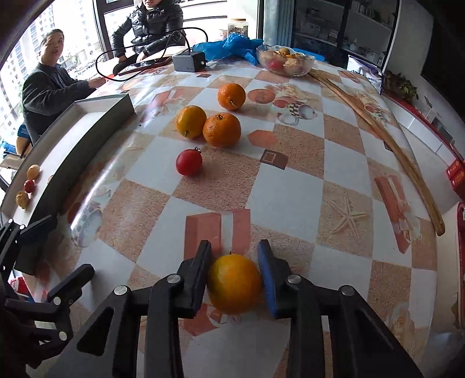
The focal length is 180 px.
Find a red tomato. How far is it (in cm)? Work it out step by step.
Pixel: (189, 159)
Opposite edges: (175, 165), (202, 160)
Apparent span = √((202 − 175)² + (165 − 160)²) = 27 px
Real span ≈ 2.4 cm
Depth = focal length × real span ÷ apparent span = 180 × 2.4 ÷ 27 = 16.0 cm
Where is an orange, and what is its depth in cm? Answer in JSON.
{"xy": [234, 281], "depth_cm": 8.9}
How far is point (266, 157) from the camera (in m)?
0.171
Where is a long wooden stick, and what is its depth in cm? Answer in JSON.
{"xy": [381, 133], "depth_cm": 19.4}
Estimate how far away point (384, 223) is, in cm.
13.3
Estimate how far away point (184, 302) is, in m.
0.065
